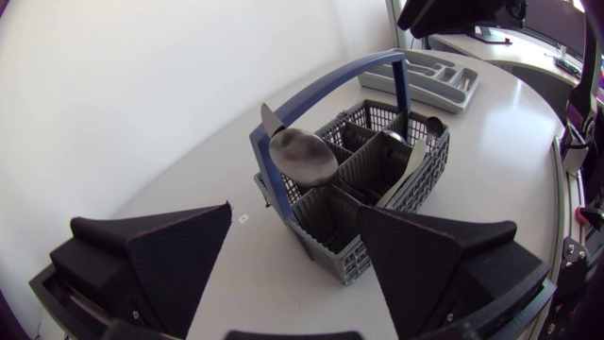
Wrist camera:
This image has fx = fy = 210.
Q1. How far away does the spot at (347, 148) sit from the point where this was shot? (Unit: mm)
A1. About 327 mm

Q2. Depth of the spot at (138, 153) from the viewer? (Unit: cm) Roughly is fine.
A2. About 53 cm

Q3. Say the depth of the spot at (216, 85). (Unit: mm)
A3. About 634 mm

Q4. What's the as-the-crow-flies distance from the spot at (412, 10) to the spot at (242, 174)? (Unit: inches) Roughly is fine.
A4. About 17 in

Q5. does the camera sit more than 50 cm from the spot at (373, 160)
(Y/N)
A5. N

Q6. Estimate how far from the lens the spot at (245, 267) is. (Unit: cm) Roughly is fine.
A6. About 29 cm

